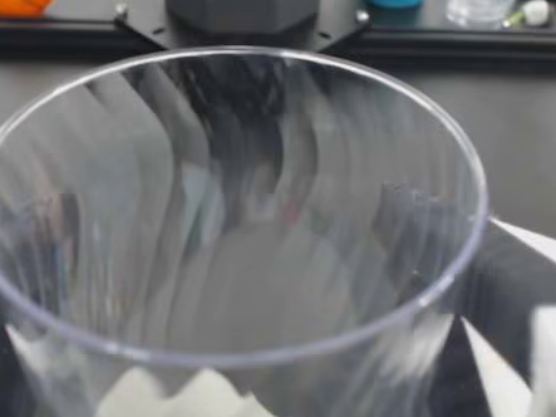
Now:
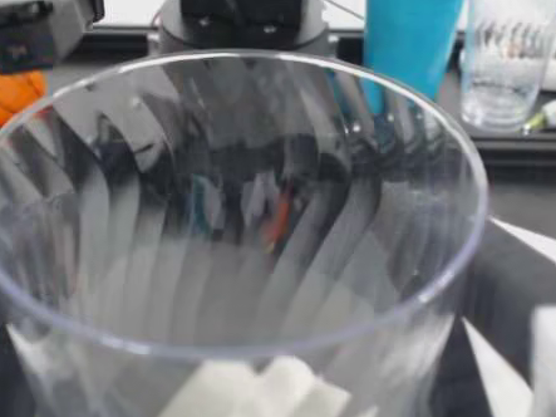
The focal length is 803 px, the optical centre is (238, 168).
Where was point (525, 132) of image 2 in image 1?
[504, 28]
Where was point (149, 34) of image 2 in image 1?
out of view
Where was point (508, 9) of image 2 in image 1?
out of view
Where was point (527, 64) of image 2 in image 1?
out of view
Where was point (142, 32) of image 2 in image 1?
out of view
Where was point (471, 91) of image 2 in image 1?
out of view
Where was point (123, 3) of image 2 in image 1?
out of view
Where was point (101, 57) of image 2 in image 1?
out of view
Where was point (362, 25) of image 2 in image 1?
out of view
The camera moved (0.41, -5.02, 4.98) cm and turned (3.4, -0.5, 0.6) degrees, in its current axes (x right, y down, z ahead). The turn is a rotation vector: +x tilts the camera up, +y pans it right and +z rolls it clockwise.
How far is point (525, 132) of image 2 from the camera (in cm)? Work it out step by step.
In image 1: (504, 28)
Lens distortion: small
Without the rotation = (504, 28) rotated by (-3.4, 0.5, -0.6) degrees = (508, 74)
Parallax in y = 74 - 132 = -58 px
Pixels from centre = 74 - 168 = -94 px
Depth = (focal length * move down - pixels from centre * move ahead) / parallax = (803 * (-5.02) - (-94) * 4.98) / (-58) = (-4031.06 - (-468.12)) / (-58) = -3562.94 / (-58) = 61.4 cm
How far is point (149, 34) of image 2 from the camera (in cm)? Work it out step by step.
In image 1: out of view, so can't triangulate
Estimated depth ~ 71.0 cm
